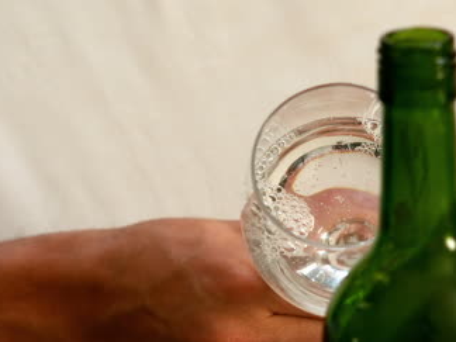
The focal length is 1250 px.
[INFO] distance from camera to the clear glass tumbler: 632 mm.
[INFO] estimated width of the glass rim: 67 mm.
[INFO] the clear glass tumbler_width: 62 mm.
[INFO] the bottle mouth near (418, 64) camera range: 438 mm.
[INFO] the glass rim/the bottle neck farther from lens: The glass rim.
